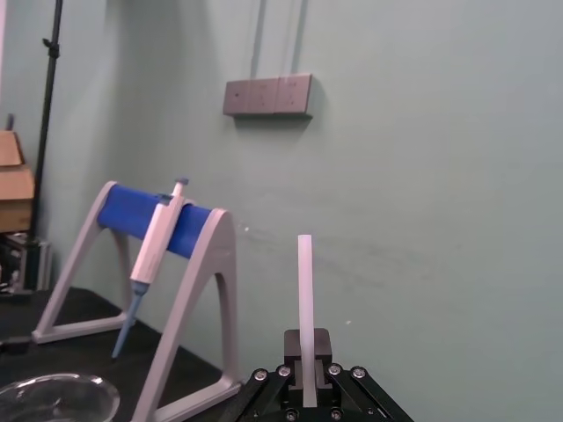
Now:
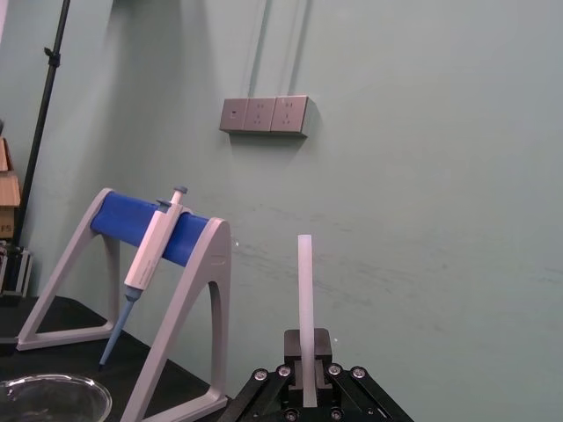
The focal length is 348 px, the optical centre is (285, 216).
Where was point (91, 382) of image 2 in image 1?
[99, 380]
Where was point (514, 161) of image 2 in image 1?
[530, 133]
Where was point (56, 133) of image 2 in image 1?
[64, 124]
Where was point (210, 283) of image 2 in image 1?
[216, 274]
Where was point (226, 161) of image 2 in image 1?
[231, 145]
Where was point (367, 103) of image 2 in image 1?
[373, 78]
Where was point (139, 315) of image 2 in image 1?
[155, 301]
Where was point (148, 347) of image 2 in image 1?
[159, 337]
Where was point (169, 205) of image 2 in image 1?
[170, 197]
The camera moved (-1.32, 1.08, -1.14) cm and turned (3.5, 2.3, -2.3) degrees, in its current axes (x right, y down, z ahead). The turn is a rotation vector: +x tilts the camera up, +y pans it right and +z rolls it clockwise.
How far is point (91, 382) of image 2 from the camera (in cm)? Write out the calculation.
In image 1: (99, 380)
Lens distortion: small
With the camera's turn undone = (99, 380) rotated by (-3.5, -2.3, 2.3) degrees = (67, 403)
Shift in x = 67 − 91 = -24 px
Pixels from centre = 67 − 285 = -218 px
Depth = (focal length × move right − pixels from centre × move ahead) / shift = (348 × (-1.32) − (-218) × (-1.14)) / (-24) = (-459.36 − 248.52) / (-24) = -707.88 / (-24) = 29.5 cm
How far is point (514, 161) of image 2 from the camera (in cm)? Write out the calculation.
In image 1: (530, 133)
Lens distortion: small
With the camera's turn undone = (530, 133) rotated by (-3.5, -2.3, 2.3) degrees = (510, 166)
Shift in y = 166 − 161 = 5 px, too small to triangulate
Depth by eye ≈ 58.5 cm
